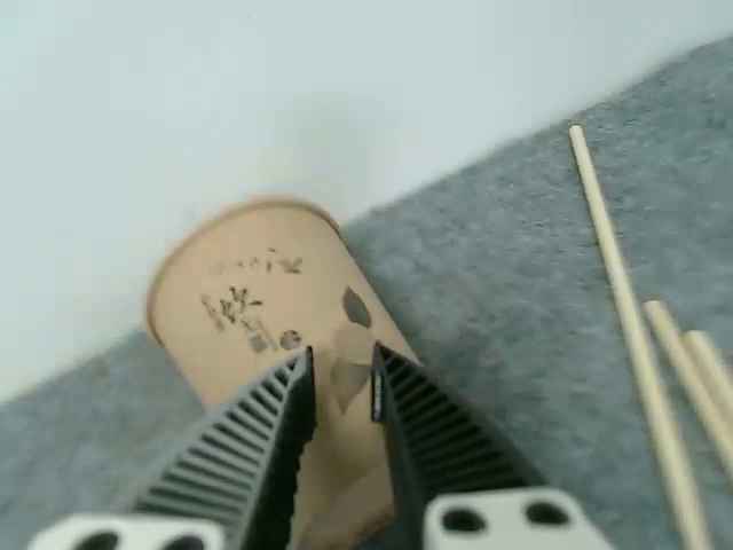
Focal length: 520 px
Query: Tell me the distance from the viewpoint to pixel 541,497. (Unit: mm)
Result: About 77 mm.
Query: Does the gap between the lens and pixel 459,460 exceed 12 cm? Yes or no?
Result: No.
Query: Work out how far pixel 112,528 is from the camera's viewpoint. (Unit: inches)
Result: About 2.8 in.
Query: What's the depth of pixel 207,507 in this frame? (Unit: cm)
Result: About 8.0 cm.
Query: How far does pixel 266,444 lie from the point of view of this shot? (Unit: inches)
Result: About 3.7 in.
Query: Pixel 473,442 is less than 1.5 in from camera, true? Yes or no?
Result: No.
